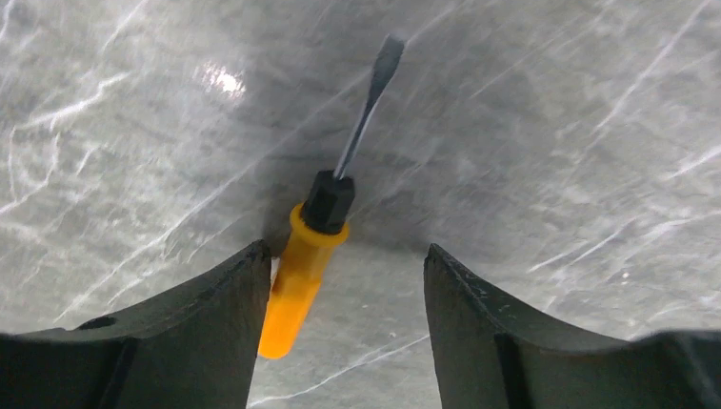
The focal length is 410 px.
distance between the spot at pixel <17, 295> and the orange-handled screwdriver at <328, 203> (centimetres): 14
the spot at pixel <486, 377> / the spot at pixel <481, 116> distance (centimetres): 8
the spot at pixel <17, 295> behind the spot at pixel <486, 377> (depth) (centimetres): 9
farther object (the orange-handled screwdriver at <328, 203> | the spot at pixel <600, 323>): spot at pixel <600, 323>
